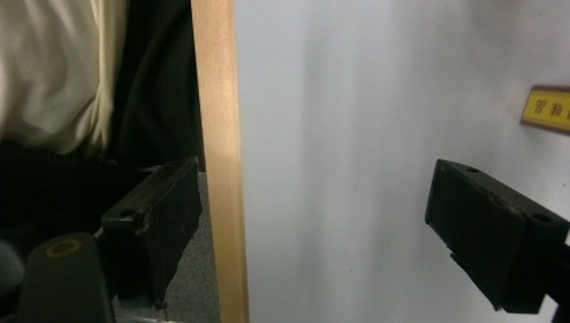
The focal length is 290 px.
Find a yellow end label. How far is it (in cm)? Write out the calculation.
Pixel: (547, 111)
Edge pixels: (545, 90), (545, 127)
Size in the image = 127 - 90 = 37 px
Real size ~ 2.0 cm
Distance = focal length * real size / size in the image = 290 * 2.0 / 37 = 15.7 cm
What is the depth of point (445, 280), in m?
0.204
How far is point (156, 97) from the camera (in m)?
0.255
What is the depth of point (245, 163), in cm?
20.2
